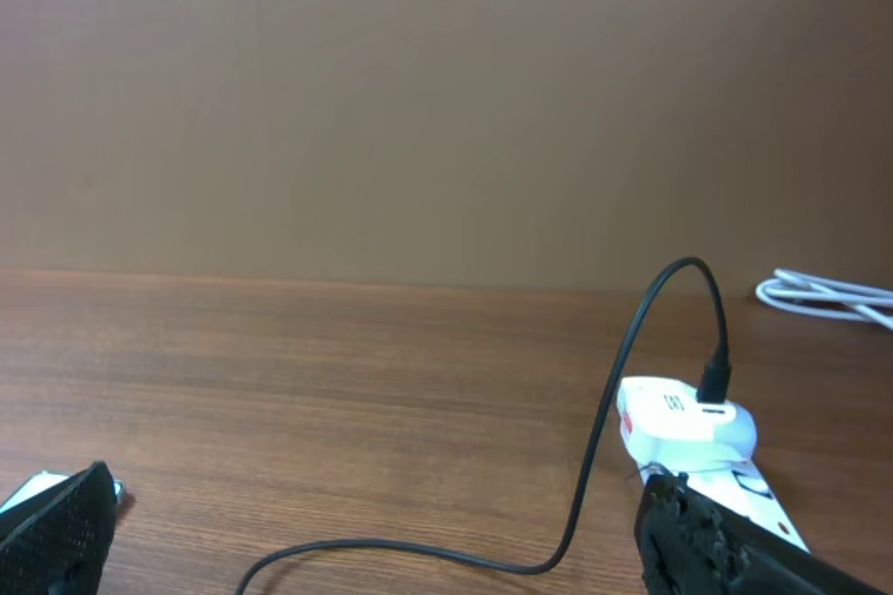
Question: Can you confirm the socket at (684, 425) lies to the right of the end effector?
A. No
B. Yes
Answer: B.

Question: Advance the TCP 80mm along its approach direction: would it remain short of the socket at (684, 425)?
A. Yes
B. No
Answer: A.

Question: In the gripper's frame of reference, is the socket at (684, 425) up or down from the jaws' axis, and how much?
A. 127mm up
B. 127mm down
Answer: B.

